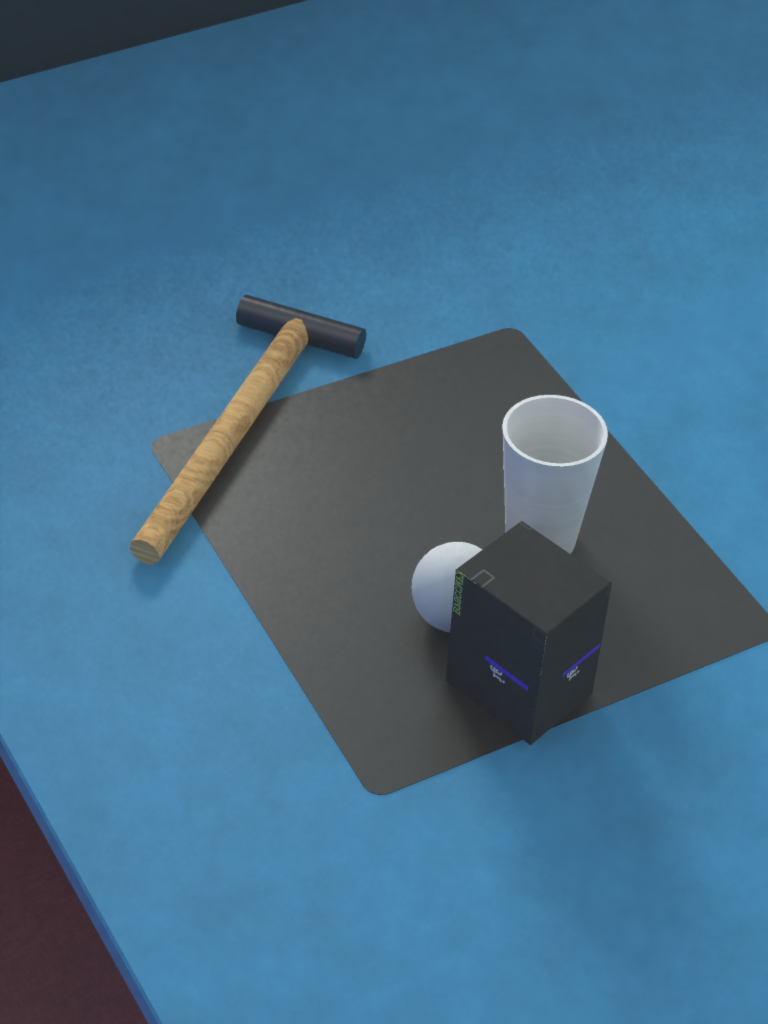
depth to the box near (x=526, y=631): 4.2 ft.
the hammer near (x=243, y=410) distance from viewpoint: 5.1 ft.
dist the box near (x=526, y=631) to the cup near (x=547, y=484): 0.5 ft.
depth of the cup near (x=547, y=484): 4.6 ft.
sensor-to-pixel (x=551, y=488) distance: 4.6 ft.
pixel (x=496, y=391) depth estimate: 5.3 ft.
